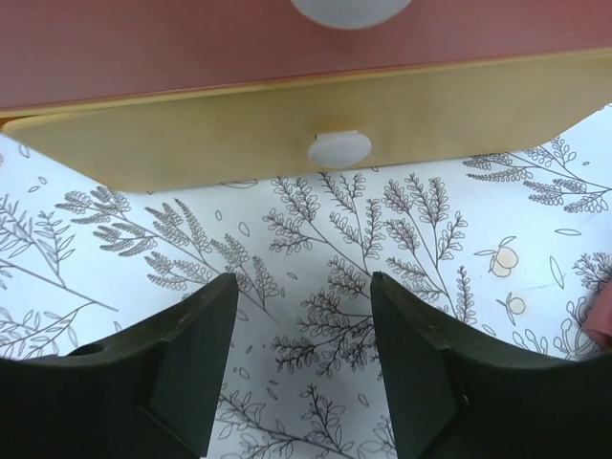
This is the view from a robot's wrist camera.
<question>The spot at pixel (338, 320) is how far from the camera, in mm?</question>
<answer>158 mm.</answer>
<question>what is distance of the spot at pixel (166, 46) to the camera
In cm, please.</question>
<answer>8.3 cm.</answer>
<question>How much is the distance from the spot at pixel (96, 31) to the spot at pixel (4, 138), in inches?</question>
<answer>5.3 in.</answer>
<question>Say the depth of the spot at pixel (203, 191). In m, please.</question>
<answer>0.169 m.</answer>
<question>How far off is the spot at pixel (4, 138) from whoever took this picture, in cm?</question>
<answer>17.5 cm.</answer>
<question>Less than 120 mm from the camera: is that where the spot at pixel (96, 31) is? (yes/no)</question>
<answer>Yes.</answer>
